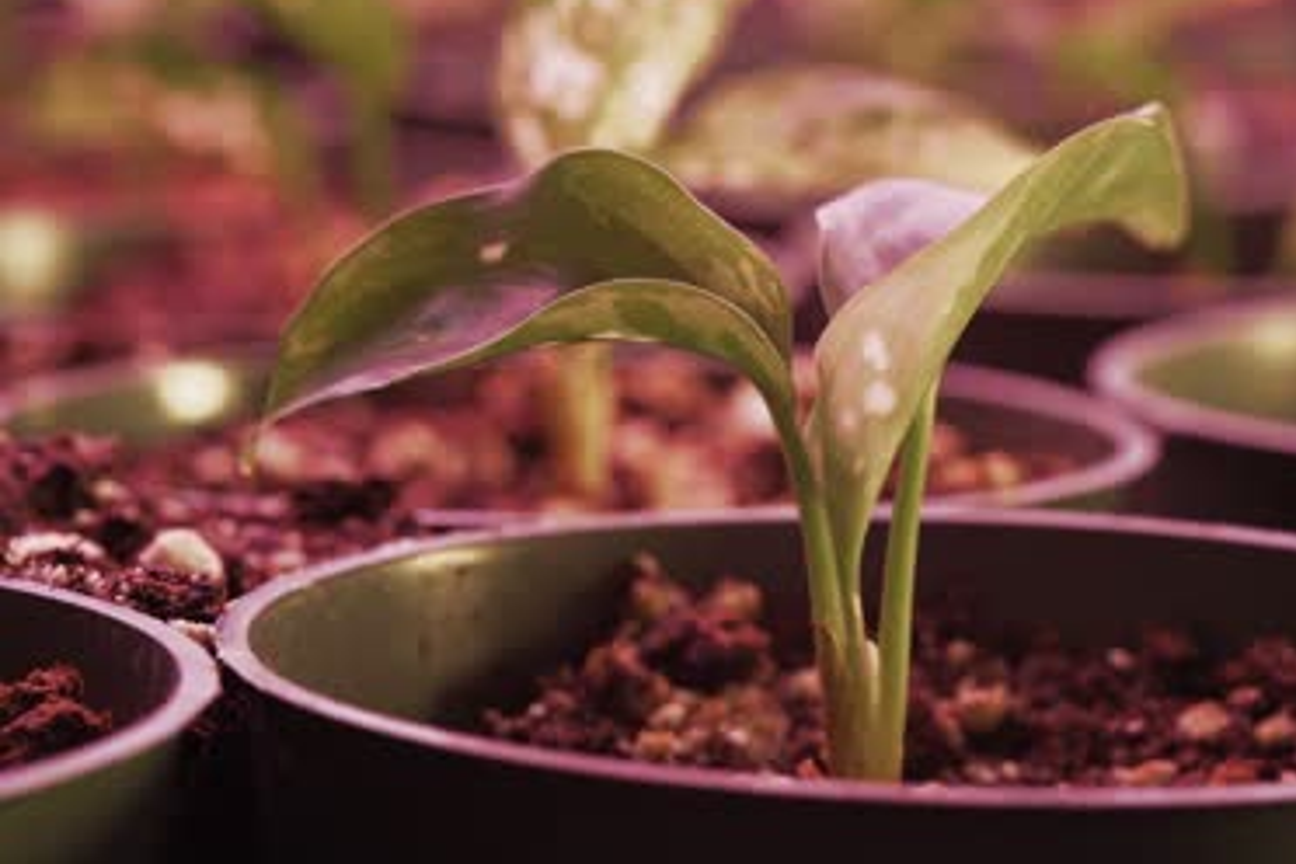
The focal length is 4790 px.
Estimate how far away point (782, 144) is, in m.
0.483
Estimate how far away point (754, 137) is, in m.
0.489
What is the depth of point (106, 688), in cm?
34.5
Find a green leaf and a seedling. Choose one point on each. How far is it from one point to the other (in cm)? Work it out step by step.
Green leaf: at (520, 276), depth ≈ 34.3 cm
Seedling: at (733, 318), depth ≈ 34.3 cm
Offset in the image plane ≈ 1.6 cm
Depth offset = 34.3 − 34.3 = 0.0 cm
Distance = √(offset in the image plane² + depth offset²) = √(1.6² + 0.0²) = 1.6 cm
